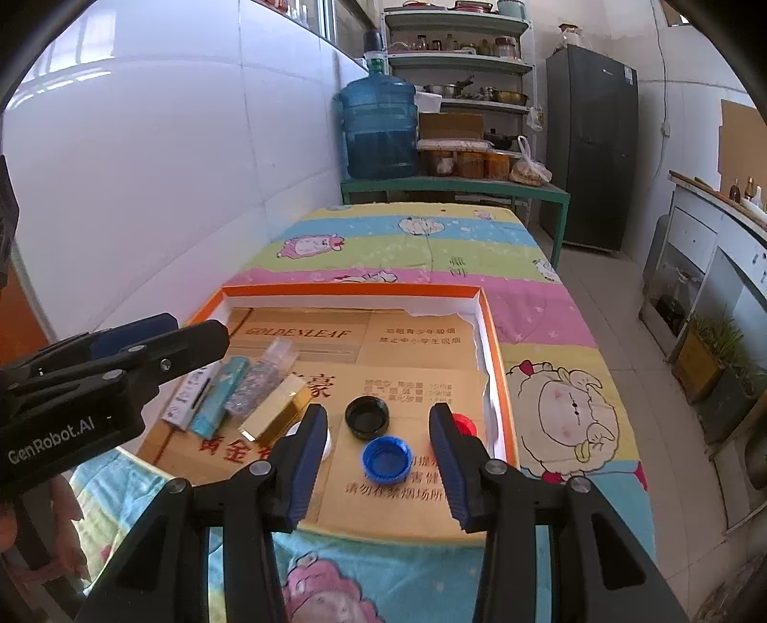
the blue cap at pixel (387, 457) width (real) (centimetres) = 3.1
